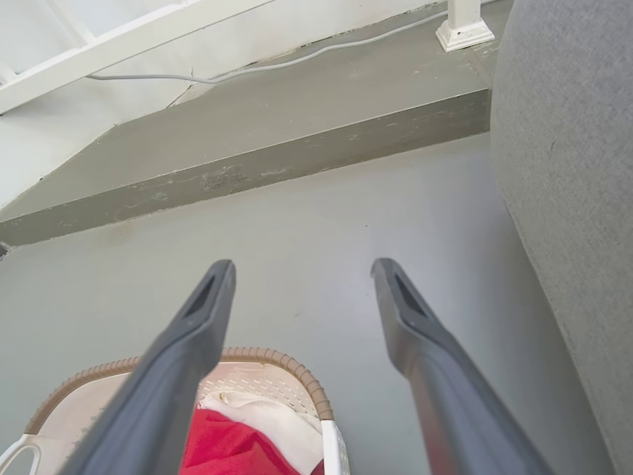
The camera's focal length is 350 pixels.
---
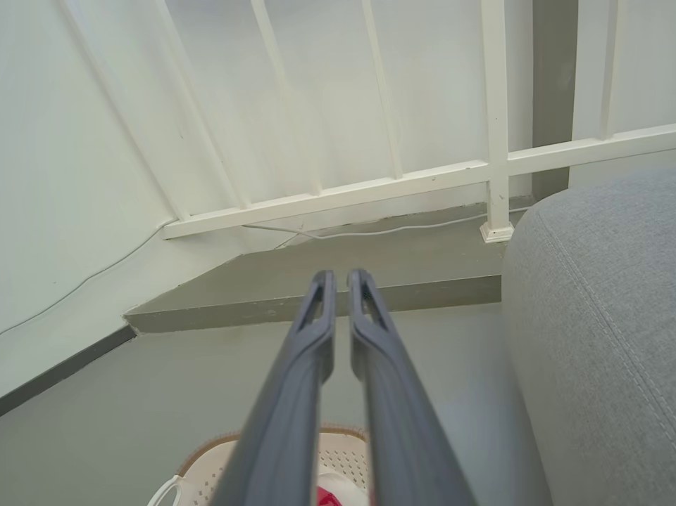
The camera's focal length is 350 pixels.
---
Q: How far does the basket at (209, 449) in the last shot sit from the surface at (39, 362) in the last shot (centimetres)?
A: 73
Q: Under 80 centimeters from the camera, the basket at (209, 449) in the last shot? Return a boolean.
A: True
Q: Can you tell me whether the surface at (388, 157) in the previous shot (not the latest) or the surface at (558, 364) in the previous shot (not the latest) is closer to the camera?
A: surface at (558, 364) in the previous shot (not the latest)
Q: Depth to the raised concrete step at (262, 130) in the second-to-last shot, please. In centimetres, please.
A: 57
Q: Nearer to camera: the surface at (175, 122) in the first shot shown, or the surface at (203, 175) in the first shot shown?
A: surface at (203, 175) in the first shot shown
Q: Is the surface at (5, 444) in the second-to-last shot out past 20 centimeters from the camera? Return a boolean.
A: True
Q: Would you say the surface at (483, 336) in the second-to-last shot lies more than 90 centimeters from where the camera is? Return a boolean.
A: False
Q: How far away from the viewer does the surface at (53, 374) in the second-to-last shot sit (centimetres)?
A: 49
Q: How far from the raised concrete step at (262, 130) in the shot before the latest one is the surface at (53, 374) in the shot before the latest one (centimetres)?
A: 50
